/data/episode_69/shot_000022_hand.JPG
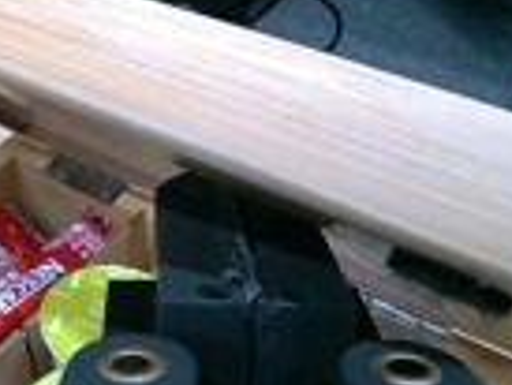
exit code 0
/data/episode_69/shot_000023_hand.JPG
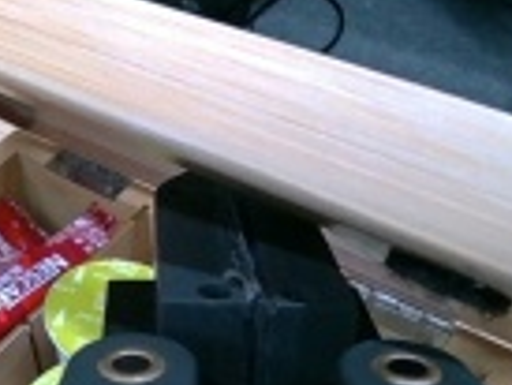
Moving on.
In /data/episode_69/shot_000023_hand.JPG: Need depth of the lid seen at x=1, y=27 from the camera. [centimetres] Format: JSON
{"value_cm": 9.4}

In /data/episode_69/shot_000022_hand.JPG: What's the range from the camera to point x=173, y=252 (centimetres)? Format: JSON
{"value_cm": 9.1}

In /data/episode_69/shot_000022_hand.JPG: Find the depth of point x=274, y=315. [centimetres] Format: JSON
{"value_cm": 8.1}

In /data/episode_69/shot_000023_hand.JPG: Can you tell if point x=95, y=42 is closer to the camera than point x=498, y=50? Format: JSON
{"value": true}

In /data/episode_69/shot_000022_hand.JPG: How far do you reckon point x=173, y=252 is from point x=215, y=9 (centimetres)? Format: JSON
{"value_cm": 158.1}

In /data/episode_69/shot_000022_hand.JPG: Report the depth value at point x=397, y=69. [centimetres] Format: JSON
{"value_cm": 166.5}

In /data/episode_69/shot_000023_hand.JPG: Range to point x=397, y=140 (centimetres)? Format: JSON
{"value_cm": 8.0}

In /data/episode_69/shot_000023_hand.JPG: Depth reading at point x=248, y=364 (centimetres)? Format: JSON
{"value_cm": 8.2}

